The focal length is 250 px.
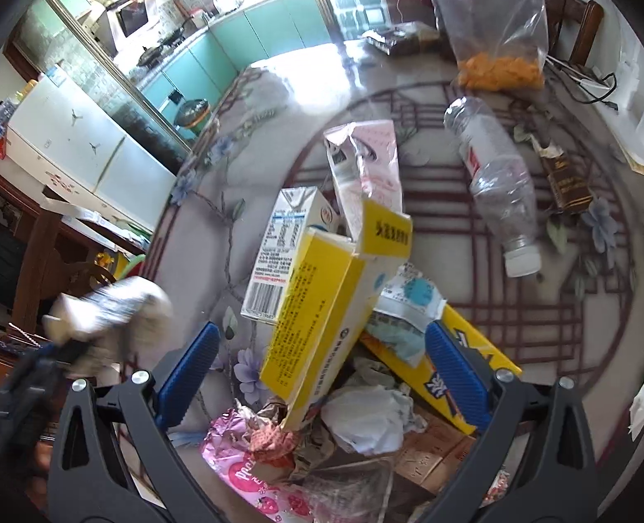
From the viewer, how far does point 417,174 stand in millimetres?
231

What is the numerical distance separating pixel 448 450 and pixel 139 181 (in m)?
1.928

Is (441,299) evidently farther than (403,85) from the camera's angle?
No

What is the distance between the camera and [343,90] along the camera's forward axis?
0.319 meters

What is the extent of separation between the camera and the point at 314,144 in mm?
289

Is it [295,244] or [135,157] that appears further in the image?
[135,157]

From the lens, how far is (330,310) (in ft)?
0.446

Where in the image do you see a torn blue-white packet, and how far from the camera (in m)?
[411, 305], 0.138 m

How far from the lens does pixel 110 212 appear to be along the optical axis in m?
1.257

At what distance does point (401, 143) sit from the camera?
0.824ft

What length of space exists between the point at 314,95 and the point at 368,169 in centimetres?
24.2

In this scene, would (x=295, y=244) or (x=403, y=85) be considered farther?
(x=403, y=85)

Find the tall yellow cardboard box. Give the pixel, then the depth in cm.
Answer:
(319, 317), 14.2 cm

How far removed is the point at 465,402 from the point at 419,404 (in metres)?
0.087

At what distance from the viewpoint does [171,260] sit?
11.91 inches

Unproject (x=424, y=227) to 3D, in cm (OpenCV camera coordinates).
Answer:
(9.1, -2.9, 21.2)

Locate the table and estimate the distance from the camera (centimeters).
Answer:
(199, 256), 28.6 centimeters

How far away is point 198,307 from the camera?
10.21 inches

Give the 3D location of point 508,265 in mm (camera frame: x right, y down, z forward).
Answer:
(147, 5, 162)

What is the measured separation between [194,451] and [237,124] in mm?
478
